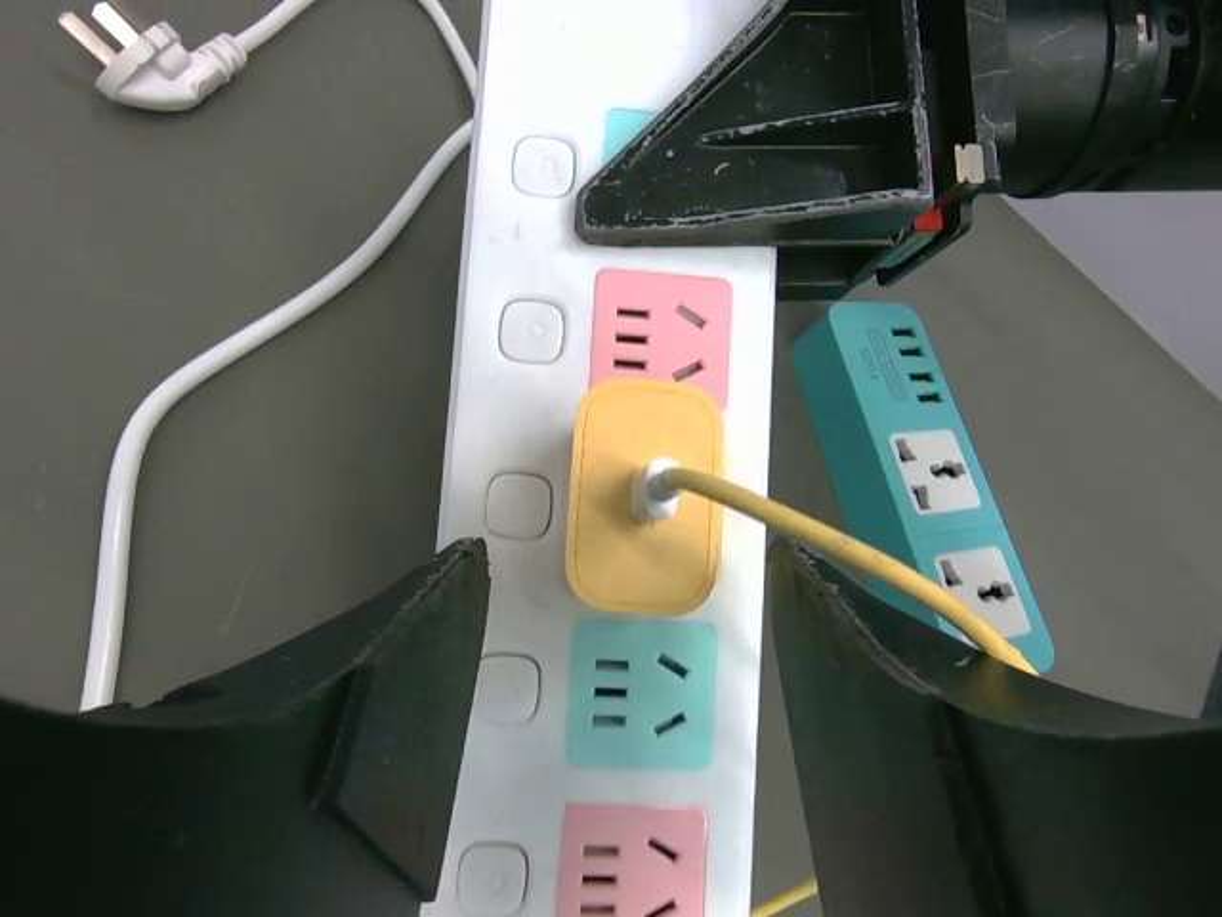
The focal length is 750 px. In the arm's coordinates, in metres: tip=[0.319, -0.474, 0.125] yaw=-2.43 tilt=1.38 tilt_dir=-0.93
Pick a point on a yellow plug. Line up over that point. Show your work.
Yellow plug: at (625, 564)
Spot straight below the gripper: (625, 555)
Offset right in the image ≈ -0.003 m
Offset up in the image ≈ -0.004 m
Image right, in the arm's axes = (cos(yaw), sin(yaw)) = (cos(-2.43), sin(-2.43)) = (-0.757, -0.653)
Image up, in the arm's axes = (-sin(yaw), cos(yaw)) = (0.653, -0.757)
Move = offset right × image right + offset up × image up = -0.003 × (-0.757, -0.653) + (-0.004) × (0.653, -0.757) = (0.000, 0.005) m
Goal = tip + move = (0.319, -0.474) + (0.000, 0.005) = (0.319, -0.469) m
Length of the move = √(0.000² + 0.005²) = 0.005 m
Lined up already (within 0.02 m)? 0.005 < 0.02, so yes
